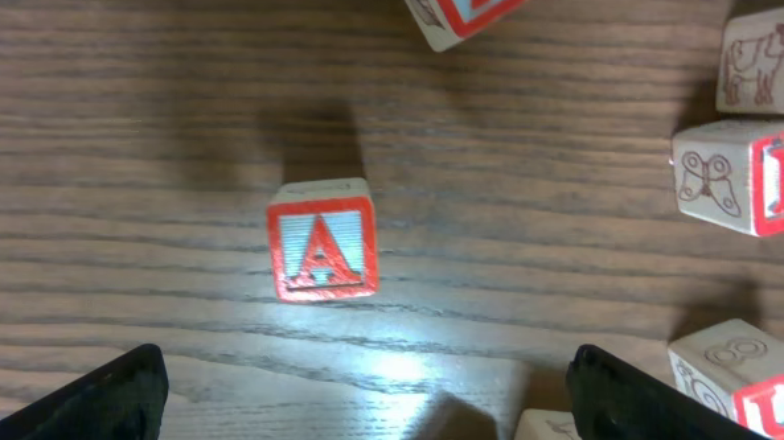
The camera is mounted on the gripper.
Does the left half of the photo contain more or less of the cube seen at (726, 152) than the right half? less
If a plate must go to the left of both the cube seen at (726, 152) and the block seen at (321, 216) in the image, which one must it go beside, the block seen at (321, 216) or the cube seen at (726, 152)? the block
